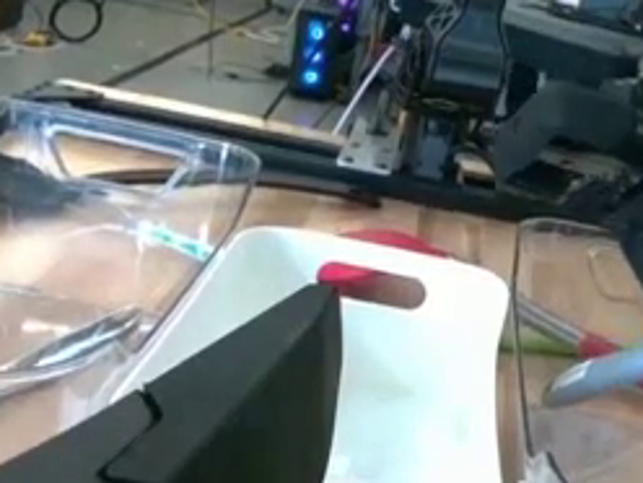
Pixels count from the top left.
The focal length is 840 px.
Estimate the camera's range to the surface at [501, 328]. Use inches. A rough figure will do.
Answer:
17
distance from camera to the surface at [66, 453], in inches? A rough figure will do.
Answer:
3
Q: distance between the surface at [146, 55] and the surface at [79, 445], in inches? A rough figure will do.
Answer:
135
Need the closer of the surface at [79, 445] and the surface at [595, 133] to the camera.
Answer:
surface at [79, 445]
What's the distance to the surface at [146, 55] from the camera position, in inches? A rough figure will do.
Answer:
132
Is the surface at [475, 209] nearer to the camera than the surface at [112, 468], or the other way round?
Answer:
surface at [112, 468]
